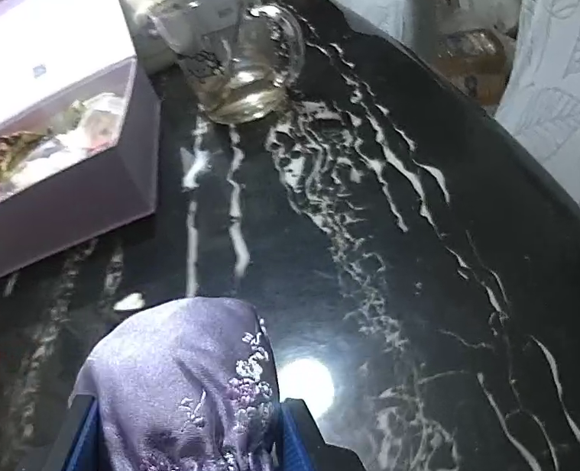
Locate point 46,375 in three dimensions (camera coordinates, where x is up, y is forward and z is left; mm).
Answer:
(-77, 224, 132)

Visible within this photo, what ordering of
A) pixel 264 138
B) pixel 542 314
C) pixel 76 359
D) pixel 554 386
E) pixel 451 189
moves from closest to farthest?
pixel 554 386
pixel 542 314
pixel 76 359
pixel 451 189
pixel 264 138

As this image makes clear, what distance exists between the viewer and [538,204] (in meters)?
0.23

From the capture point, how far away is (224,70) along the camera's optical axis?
345 millimetres

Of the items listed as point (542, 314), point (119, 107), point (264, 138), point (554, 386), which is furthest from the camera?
point (119, 107)

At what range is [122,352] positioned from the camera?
11.3 centimetres

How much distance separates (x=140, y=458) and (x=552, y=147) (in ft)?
1.74

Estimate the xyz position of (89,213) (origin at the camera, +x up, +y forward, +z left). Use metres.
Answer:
(0.017, 0.305, 0.138)

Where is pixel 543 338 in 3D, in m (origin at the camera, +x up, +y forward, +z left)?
(-0.038, 0.170, -0.106)

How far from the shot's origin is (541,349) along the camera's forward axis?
0.17 m

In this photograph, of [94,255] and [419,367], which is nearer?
[419,367]

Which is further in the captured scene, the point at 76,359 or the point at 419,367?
the point at 76,359

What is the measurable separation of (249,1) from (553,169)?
1.214 feet

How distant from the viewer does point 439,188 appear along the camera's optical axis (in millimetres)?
255

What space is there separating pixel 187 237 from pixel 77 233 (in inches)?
3.63

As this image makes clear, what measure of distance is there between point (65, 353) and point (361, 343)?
0.16 metres

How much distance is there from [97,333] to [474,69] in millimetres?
1724

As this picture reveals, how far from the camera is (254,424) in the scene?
0.340 feet

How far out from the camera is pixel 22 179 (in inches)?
15.36

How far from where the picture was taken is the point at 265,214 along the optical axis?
279mm

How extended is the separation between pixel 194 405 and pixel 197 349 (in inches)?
0.66

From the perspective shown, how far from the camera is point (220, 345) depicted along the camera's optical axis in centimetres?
11.8
